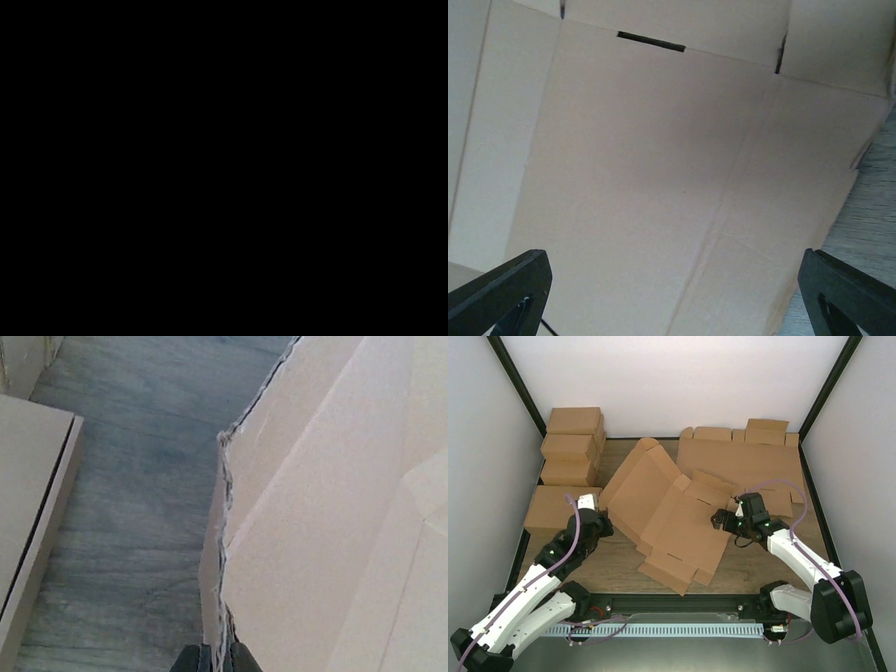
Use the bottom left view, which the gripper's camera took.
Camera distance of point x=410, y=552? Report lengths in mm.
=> Roughly 390 millimetres from the viewpoint.
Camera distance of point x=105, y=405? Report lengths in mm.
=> Roughly 377 millimetres from the viewpoint.
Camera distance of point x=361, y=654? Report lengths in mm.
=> Roughly 319 millimetres from the viewpoint.
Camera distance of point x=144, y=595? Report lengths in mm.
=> Roughly 294 millimetres from the viewpoint.
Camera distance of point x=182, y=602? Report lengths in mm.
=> Roughly 300 millimetres from the viewpoint.
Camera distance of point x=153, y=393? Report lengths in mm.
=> Roughly 404 millimetres from the viewpoint.
